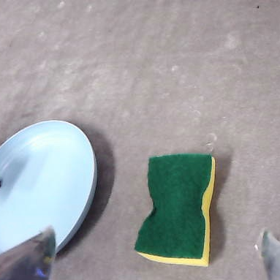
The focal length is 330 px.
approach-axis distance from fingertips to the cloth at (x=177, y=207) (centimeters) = 15.7
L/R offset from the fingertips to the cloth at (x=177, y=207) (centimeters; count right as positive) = 1.7
